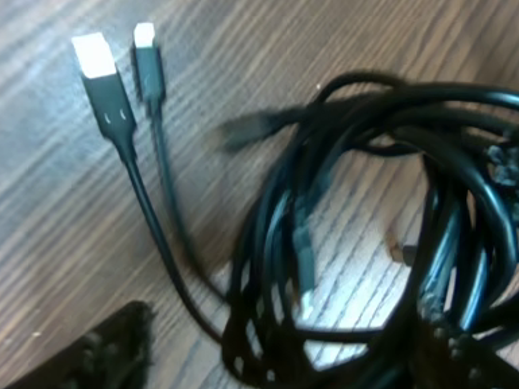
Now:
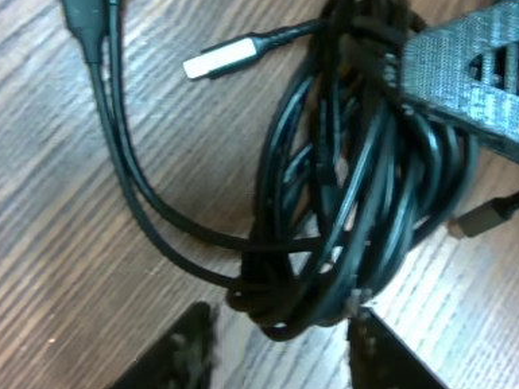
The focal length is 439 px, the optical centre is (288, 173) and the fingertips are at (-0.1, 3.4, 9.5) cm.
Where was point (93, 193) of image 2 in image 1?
[84, 193]
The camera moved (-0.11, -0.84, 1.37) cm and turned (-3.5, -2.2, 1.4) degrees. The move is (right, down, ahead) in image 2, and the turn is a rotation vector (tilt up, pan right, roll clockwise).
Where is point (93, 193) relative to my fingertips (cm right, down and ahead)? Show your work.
Same point in image 1: (84, 193)
Lens distortion: small
Corrected for the turn = (84, 193) rotated by (3.5, 2.2, -1.4) degrees = (105, 171)
Parallax in y = 171 − 193 = -22 px
Pixels from centre = 171 − 173 = -2 px
Depth = (focal length × move down − pixels from centre × move ahead) / parallax = (439 × (-0.84) − (-2) × 1.37) / (-22) = (-368.76 − (-2.74)) / (-22) = -366.02 / (-22) = 16.6 cm
Right of the camera = (x − centre x) × depth / focal length = (93 − 288) × 16.6 / 439 = -7.4 cm
Down from the camera = (y − centre y) × depth / focal length = (193 − 173) × 16.6 / 439 = 0.8 cm
Offset = (right, down, depth) − fingertips = (-7.4, 0.8, 16.6) − (-0.1, 3.4, 9.5) = (-7.3, -2.6, 7.1) cm
Between the fingers? no
